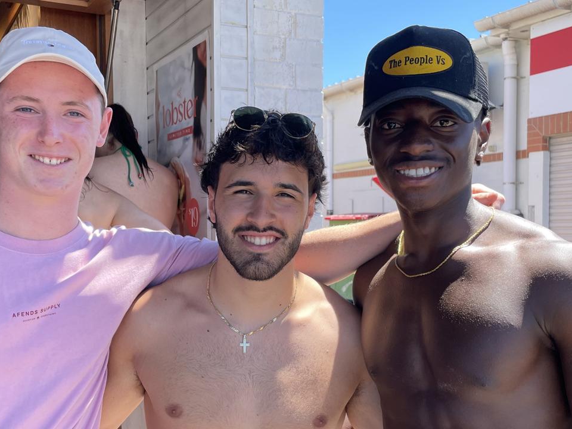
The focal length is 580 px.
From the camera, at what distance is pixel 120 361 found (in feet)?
6.60

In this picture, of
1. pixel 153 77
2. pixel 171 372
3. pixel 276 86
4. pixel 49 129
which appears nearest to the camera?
pixel 49 129

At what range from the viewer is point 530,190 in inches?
392

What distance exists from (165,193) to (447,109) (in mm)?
2601

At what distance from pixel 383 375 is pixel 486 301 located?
1.42ft

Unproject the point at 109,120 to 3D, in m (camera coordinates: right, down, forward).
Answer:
(-0.61, -0.32, 1.97)

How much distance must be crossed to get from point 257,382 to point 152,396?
1.25 feet

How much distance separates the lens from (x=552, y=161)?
9805 millimetres

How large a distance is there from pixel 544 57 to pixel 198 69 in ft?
25.7

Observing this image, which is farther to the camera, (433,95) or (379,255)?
(379,255)

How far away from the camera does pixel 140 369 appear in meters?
2.04

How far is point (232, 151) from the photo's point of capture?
2282mm

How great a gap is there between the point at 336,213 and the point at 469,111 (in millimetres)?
15405

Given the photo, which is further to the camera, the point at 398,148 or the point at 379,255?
the point at 379,255

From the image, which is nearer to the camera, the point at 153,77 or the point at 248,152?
the point at 248,152

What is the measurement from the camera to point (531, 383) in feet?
5.13

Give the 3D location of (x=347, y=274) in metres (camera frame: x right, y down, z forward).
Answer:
(0.25, 0.25, 2.36)

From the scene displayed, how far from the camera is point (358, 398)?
2.14 meters

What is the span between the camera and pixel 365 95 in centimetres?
189

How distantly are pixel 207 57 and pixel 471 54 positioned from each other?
2.05 metres

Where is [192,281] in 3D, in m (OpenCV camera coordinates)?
(-0.36, 0.26, 2.23)

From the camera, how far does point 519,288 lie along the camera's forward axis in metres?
1.59

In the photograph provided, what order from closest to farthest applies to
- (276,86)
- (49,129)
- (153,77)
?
(49,129) < (276,86) < (153,77)
